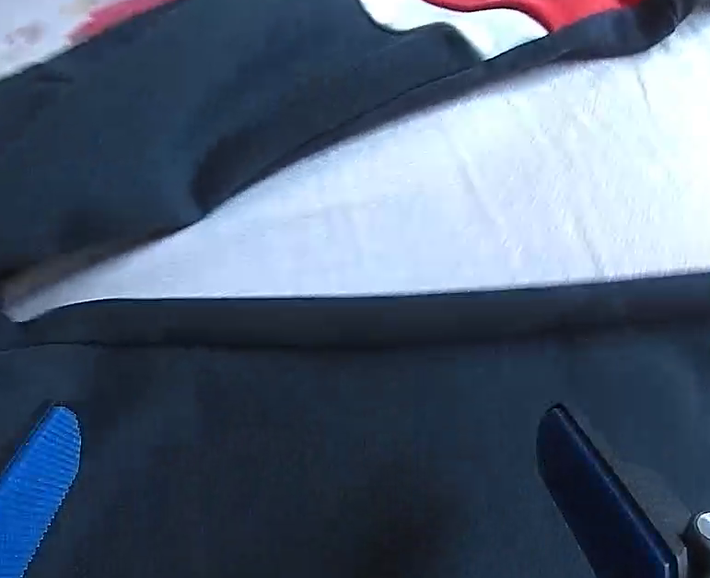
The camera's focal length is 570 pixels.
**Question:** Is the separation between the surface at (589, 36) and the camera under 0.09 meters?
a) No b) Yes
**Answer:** a) No

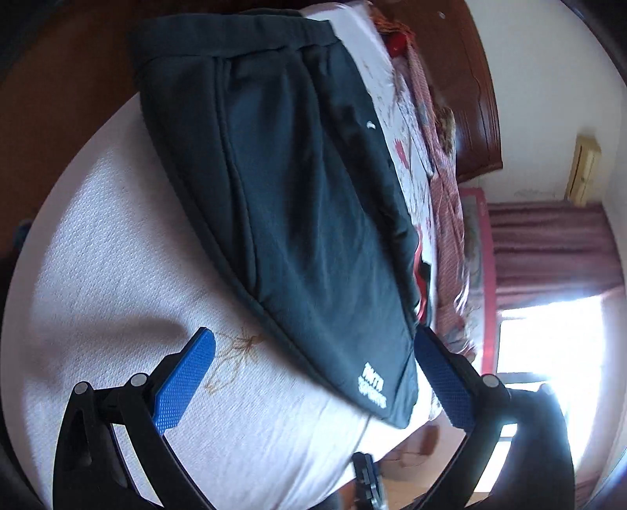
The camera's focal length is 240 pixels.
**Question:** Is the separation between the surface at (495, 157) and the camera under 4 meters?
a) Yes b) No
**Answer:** a) Yes

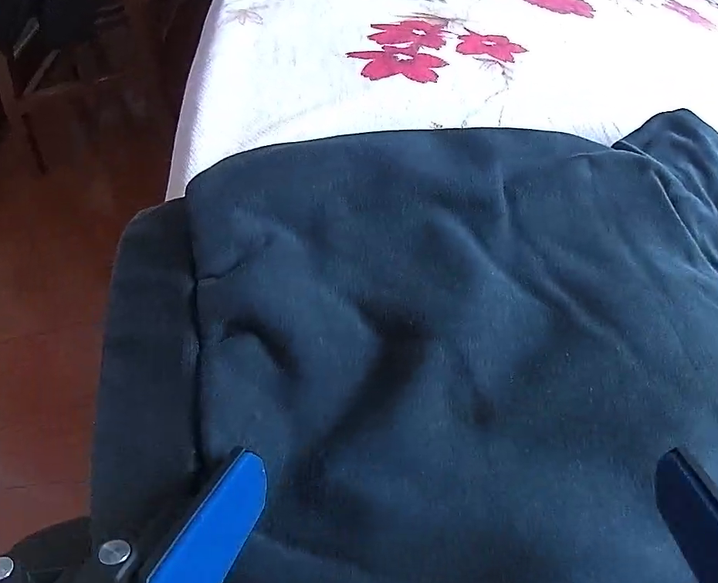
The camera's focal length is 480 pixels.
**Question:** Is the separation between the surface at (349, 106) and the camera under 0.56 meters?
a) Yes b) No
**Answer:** a) Yes

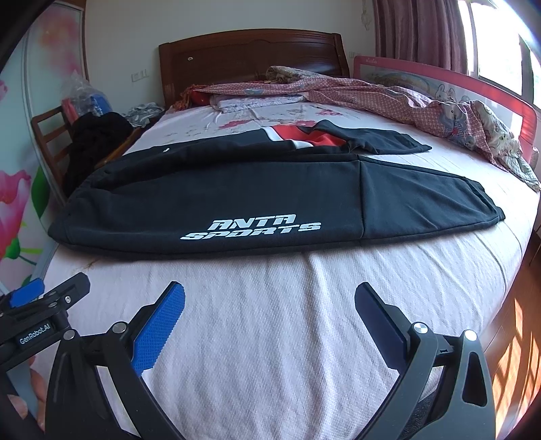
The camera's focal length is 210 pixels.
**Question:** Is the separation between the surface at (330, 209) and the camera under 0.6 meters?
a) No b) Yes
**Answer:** b) Yes

